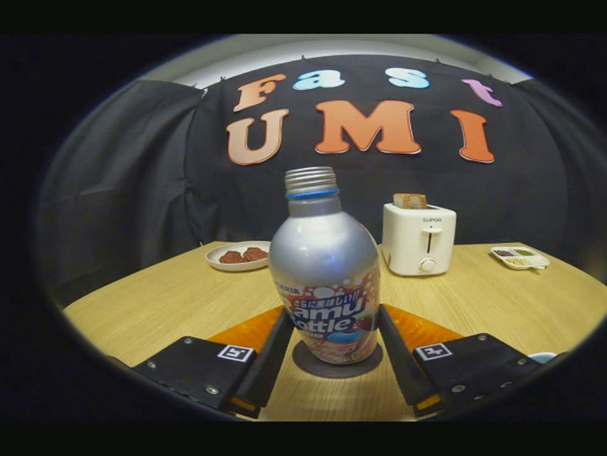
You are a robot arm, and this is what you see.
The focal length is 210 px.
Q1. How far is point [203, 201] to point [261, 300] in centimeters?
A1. 94.0 cm

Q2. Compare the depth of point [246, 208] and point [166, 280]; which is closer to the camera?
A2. Point [166, 280]

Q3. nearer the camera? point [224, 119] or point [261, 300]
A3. Point [261, 300]

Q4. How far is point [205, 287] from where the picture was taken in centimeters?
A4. 42.3 cm

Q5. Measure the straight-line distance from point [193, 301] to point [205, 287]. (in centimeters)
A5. 6.4 cm

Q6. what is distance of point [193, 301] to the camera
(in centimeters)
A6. 36.1 cm

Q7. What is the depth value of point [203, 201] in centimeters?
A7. 108.9 cm

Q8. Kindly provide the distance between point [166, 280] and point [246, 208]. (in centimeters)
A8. 62.4 cm

